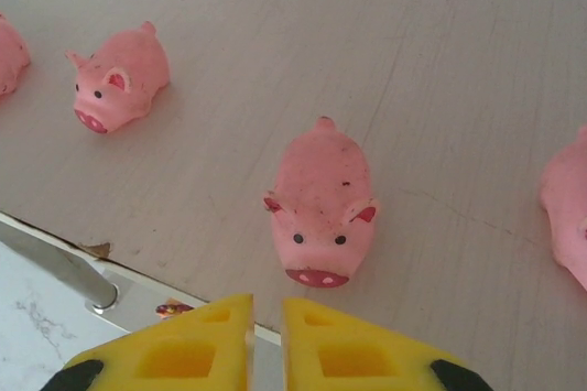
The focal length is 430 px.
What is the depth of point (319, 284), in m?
0.124
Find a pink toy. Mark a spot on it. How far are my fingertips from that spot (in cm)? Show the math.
Where the fingertips would meet: pixel (267, 317), depth ≈ 9.3 cm
Pink toy: pixel (323, 206), depth ≈ 12.0 cm
Ahead = object depth − fingertip depth = 12.0 − 9.3 = 2.7 cm
Right of the fingertips ≈ 1.5 cm
Down from the fingertips ≈ -2.0 cm
Straight-line distance = √(ahead² + right² + down²) = √(2.7² + 1.5² + (-2.0)²) = 3.7 cm
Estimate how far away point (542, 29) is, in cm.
18.3
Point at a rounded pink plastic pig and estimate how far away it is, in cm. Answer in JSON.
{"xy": [579, 180], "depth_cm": 11.5}
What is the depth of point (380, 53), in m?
0.189
